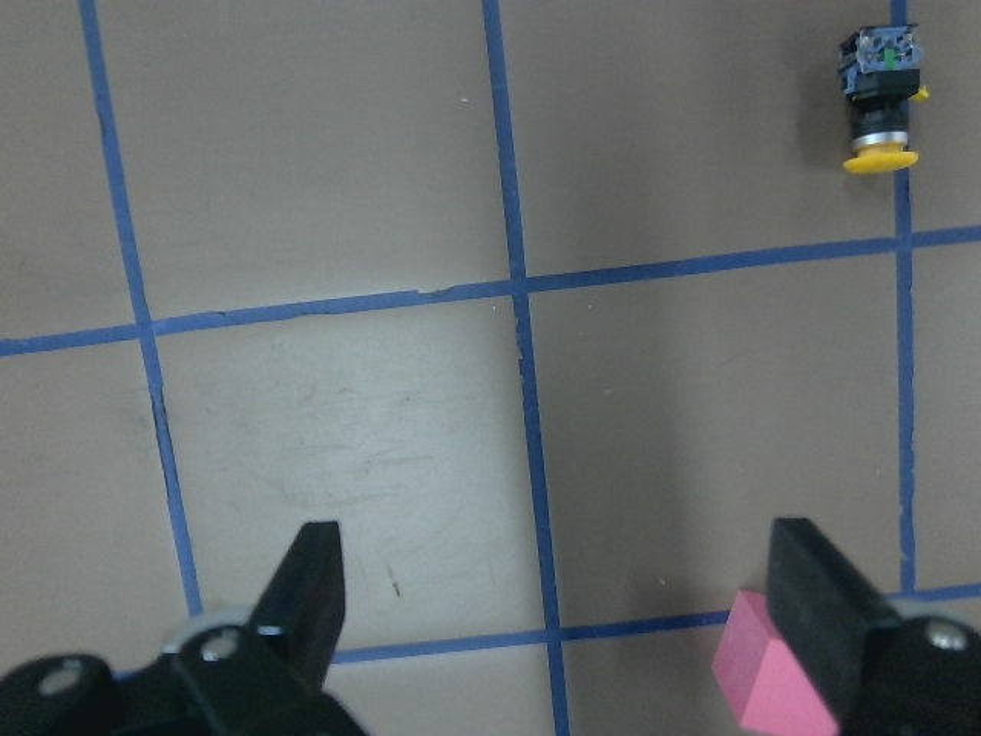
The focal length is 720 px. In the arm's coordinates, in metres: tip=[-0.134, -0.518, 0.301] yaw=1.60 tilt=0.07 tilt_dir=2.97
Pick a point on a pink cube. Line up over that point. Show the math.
Pink cube: pixel (771, 696)
Spot straight below the gripper: (525, 360)
Offset right in the picture: about 0.143 m
Offset up in the picture: about -0.199 m
Picture right, in the arm's axes = (cos(yaw), sin(yaw)) = (cos(1.60), sin(1.60)) = (-0.029, 1.000)
Picture up, in the arm's axes = (-sin(yaw), cos(yaw)) = (-1.000, -0.029)
Move = offset right * picture right + offset up * picture up = 0.143 * (-0.029, 1.000) + (-0.199) * (-1.000, -0.029) = (0.195, 0.149) m
Goal = tip + move = (-0.134, -0.518) + (0.195, 0.149) = (0.061, -0.369) m
Distance to move = sqrt(0.195^2 + 0.149^2) = 0.245 m
Lined up already (within 0.02 m)? 0.245 >= 0.02, so no
